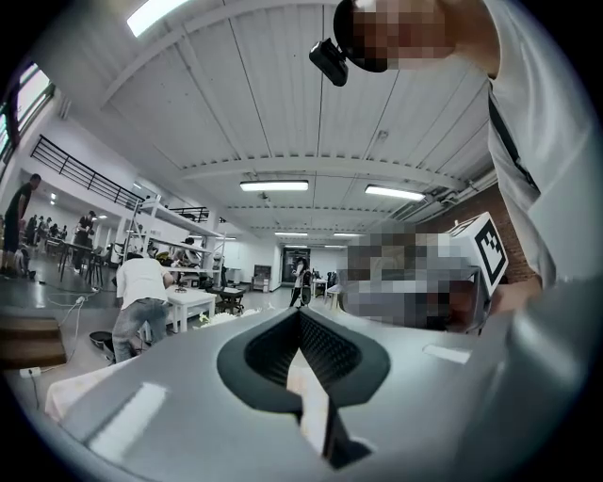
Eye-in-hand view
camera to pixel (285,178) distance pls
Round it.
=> About 2.68 meters from the camera.
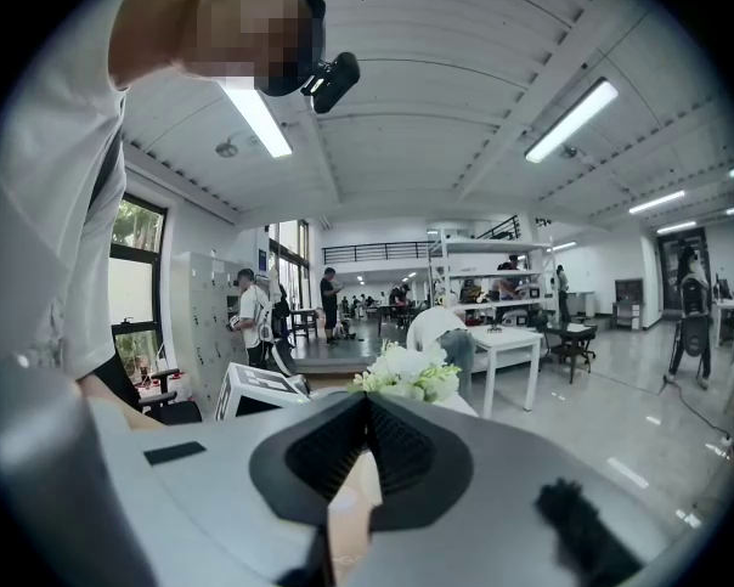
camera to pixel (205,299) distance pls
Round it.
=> About 1.78 meters from the camera.
